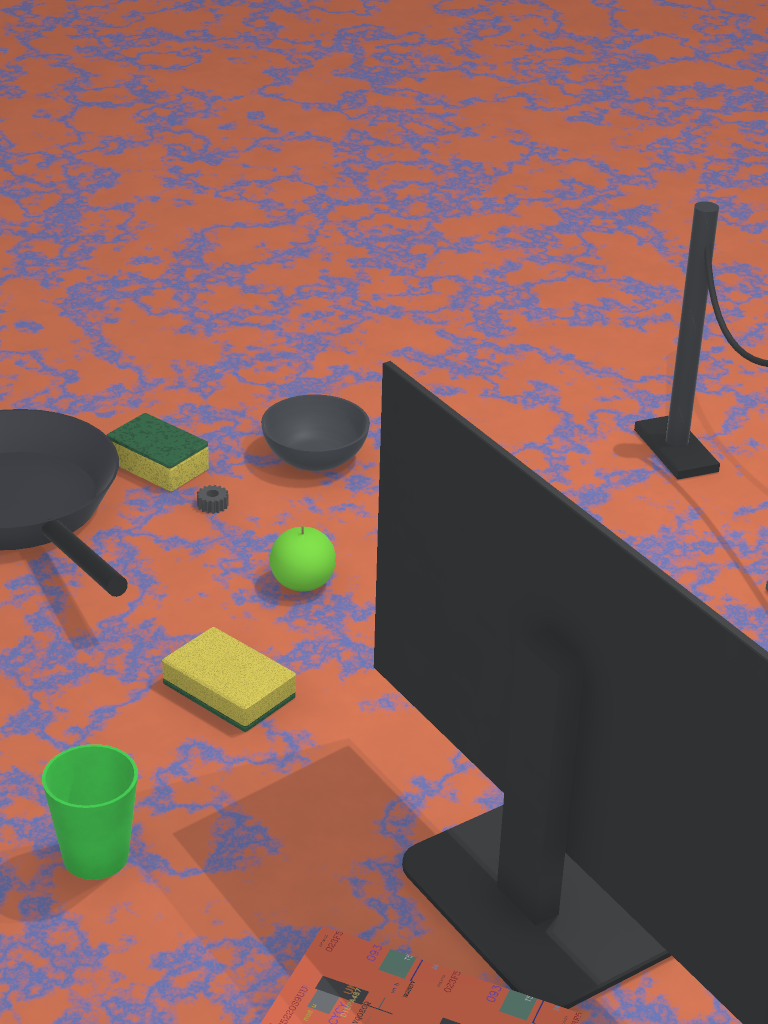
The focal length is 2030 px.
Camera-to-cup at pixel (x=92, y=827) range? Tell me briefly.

Somewhere near 5.6 feet.

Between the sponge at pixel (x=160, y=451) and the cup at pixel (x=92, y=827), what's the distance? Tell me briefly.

About 2.1 feet apart.

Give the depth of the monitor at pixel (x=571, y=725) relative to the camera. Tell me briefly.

I'd say 5.3 feet.

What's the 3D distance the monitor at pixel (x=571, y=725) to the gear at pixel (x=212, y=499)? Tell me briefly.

I'd say 2.4 feet.

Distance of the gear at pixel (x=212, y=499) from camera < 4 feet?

no

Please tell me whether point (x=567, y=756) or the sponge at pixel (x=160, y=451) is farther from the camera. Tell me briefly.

The more distant is the sponge at pixel (x=160, y=451).

